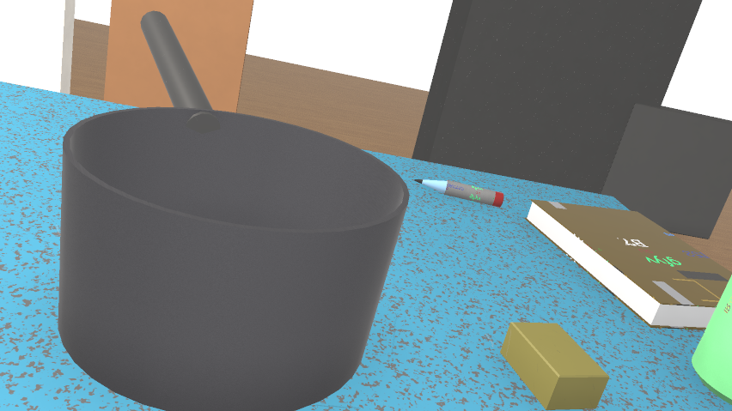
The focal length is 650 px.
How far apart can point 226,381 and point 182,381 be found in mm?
19

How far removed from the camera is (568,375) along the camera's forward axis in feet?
1.130

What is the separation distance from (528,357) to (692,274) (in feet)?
0.811

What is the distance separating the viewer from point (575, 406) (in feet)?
1.165

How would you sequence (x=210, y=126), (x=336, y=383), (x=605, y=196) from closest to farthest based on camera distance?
(x=336, y=383) < (x=210, y=126) < (x=605, y=196)

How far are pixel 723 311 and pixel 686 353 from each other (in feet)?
0.199

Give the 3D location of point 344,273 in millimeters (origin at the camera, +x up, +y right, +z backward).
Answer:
(-30, -10, -284)

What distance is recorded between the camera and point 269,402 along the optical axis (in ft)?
0.964

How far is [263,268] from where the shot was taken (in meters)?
0.262

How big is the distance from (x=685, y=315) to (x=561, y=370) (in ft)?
0.618

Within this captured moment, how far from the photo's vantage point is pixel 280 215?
42.5 cm

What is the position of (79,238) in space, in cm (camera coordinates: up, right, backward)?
(-1.4, -12.3, -27.7)

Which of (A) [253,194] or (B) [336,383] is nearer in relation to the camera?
(B) [336,383]

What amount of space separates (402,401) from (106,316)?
0.488ft

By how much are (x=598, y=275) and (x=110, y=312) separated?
15.55 inches

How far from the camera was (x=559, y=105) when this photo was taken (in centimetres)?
264.7

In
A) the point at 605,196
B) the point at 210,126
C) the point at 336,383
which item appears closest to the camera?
the point at 336,383

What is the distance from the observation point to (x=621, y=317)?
0.481 metres

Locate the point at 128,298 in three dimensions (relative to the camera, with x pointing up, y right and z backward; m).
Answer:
(-0.039, -0.099, -0.269)

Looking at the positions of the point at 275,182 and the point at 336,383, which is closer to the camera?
the point at 336,383

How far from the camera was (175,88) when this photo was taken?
0.420m

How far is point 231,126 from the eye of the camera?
40.4 cm

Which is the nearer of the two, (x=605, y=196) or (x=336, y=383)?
(x=336, y=383)
